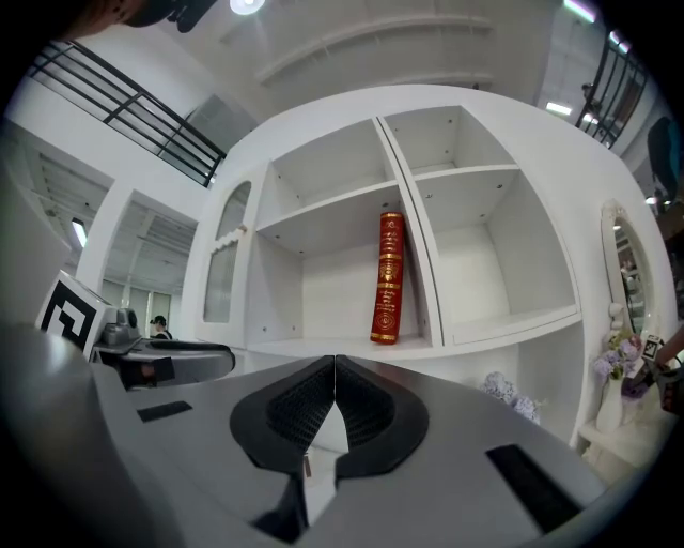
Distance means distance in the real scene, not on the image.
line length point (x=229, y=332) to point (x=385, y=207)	495 mm.
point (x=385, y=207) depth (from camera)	360 mm.
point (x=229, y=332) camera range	348 mm.
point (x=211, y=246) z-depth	500 mm.
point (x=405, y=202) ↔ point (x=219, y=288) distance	547 mm.
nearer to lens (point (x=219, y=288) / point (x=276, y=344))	Point (x=276, y=344).
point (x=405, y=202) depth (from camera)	277 mm.
